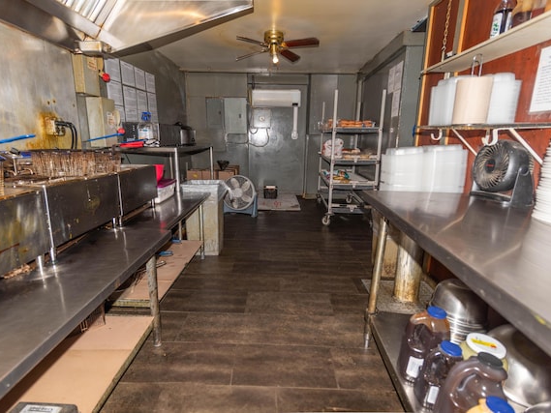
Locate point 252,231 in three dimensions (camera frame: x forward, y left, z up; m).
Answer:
(3.76, 0.30, -0.32)

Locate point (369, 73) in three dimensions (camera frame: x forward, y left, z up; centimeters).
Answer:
(473, -148, 211)

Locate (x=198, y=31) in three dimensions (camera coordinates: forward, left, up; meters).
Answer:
(3.19, 0.83, 1.89)

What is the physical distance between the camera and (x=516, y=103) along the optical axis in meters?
1.52

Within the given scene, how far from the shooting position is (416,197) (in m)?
1.50

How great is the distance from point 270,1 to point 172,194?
1.82 metres

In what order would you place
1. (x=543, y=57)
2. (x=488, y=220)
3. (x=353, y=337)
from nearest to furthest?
(x=488, y=220)
(x=543, y=57)
(x=353, y=337)

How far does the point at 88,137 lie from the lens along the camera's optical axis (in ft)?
8.14

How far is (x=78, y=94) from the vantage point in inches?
91.7

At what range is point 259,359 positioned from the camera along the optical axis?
1.64m

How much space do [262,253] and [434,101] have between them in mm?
2014

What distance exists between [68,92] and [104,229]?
138 cm

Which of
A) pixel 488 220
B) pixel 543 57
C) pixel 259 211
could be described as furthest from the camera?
pixel 259 211

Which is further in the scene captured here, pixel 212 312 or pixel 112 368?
pixel 212 312

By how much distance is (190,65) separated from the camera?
481 centimetres

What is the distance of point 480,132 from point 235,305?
1965mm

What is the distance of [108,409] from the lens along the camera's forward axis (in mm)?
1322

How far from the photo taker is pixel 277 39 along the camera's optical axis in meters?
3.21

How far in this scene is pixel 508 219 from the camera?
1096 millimetres

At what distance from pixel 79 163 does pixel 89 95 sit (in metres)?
1.45

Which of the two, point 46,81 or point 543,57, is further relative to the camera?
point 46,81

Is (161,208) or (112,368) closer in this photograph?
(112,368)

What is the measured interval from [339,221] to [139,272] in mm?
2918
